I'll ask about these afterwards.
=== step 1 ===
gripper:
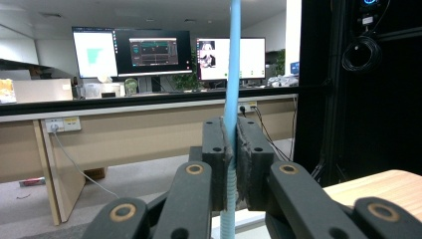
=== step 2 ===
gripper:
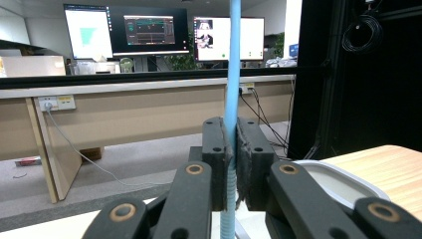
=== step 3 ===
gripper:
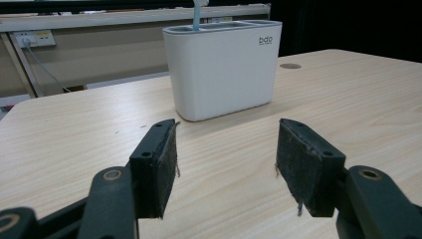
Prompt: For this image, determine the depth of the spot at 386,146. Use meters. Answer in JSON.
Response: {"value_m": 0.23}

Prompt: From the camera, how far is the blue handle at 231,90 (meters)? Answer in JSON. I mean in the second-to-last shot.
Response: {"value_m": 0.11}

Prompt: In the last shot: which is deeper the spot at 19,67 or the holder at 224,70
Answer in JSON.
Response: {"value": "spot at 19,67"}

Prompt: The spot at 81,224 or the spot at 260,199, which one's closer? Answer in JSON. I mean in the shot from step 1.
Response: {"value": "spot at 260,199"}

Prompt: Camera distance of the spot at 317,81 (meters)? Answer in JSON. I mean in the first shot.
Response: {"value_m": 1.23}

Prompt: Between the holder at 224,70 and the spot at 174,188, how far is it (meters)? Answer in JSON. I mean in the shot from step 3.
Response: {"value_m": 0.15}

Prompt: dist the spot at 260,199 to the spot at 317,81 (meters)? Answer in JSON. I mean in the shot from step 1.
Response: {"value_m": 1.32}

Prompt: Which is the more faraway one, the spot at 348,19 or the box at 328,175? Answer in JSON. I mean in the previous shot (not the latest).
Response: {"value": "spot at 348,19"}

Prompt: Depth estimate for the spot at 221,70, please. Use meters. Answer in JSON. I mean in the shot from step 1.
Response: {"value_m": 1.75}

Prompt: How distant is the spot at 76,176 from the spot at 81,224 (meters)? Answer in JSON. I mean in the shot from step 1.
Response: {"value_m": 0.44}

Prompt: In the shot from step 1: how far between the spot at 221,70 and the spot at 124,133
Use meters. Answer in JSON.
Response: {"value_m": 0.88}

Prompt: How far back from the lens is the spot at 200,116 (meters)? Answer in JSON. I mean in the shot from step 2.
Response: {"value_m": 1.52}

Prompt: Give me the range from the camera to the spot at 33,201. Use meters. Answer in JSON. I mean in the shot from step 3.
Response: {"value_m": 0.18}

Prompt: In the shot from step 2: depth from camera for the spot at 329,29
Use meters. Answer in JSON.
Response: {"value_m": 1.16}

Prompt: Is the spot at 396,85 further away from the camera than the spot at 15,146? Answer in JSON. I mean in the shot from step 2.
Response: {"value": false}

